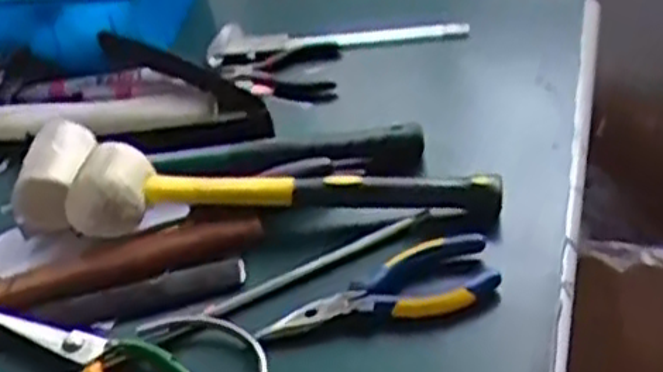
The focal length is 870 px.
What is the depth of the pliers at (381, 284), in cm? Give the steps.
Edges: (255, 335), (501, 274)
Physical span across the view ≈ 15.5 cm
Span in the image = √((501 − 255)² + (335 − 274)²) = 253 px
Depth = focal length × physical span ÷ span in the image = 870 × 15.5 ÷ 253 = 53.3 cm
